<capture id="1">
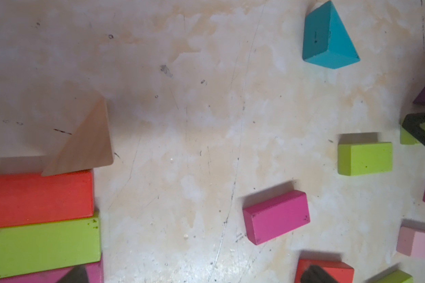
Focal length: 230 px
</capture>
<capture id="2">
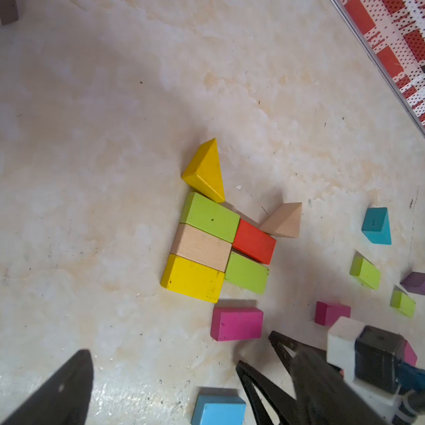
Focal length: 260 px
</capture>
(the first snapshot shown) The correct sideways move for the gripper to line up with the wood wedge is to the left.
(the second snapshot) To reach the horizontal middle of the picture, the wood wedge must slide left.
